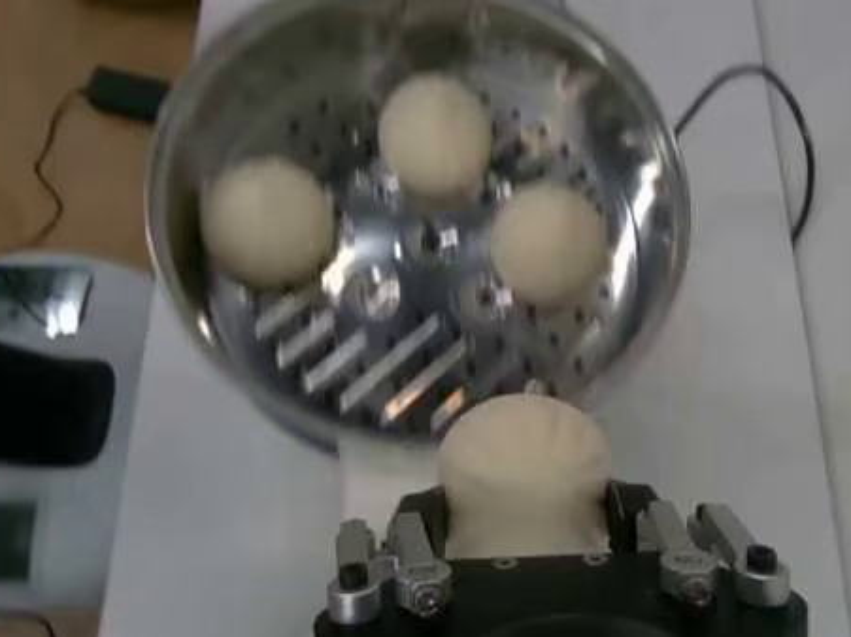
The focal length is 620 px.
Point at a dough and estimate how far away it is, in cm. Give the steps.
Location: (266, 215)
Opposite edges: (202, 222), (333, 222)
Size in the image = 333 - 202 = 131 px
Actual size ≈ 7.3 cm
Depth = focal length · actual size / size in the image = 620 · 7.3 / 131 = 34.5 cm
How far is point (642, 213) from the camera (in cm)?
39.0
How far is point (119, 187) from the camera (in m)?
1.340
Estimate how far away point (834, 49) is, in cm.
69.0
